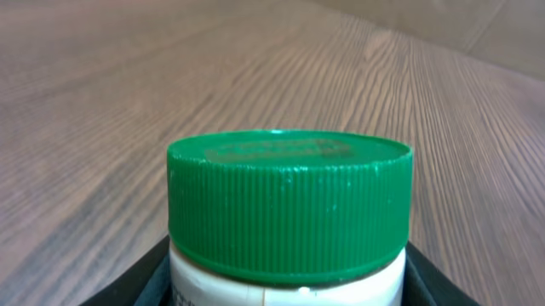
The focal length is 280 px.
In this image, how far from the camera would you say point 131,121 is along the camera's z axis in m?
0.200

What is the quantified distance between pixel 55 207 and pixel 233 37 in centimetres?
29.4

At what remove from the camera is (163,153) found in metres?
0.184

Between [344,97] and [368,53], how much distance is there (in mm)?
181

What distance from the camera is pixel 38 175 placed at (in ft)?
0.494

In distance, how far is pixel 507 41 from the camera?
0.541 meters

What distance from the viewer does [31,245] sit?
0.124m

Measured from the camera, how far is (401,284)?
6.8 centimetres

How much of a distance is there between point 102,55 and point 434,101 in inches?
14.98

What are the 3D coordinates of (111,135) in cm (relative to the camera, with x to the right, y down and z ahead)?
(-10.8, -1.2, 18.5)

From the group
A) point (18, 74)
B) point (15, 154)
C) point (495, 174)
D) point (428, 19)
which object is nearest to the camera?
point (15, 154)

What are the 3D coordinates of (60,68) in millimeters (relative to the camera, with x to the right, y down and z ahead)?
(-177, -71, 228)

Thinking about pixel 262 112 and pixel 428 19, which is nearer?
pixel 262 112

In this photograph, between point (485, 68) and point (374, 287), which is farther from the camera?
point (485, 68)

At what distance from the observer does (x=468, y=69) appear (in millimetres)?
499

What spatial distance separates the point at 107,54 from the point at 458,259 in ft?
1.083

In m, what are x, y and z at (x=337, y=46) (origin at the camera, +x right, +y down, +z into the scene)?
(0.101, -0.168, 0.430)

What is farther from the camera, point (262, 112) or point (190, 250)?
point (262, 112)

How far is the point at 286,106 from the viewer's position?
262 millimetres

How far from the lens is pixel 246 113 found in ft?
0.783

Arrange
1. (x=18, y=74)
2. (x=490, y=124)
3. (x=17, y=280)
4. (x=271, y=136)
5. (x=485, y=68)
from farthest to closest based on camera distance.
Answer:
(x=485, y=68) → (x=490, y=124) → (x=18, y=74) → (x=17, y=280) → (x=271, y=136)

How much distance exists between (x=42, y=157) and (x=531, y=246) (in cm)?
32.6

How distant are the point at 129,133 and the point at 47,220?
2.95 inches
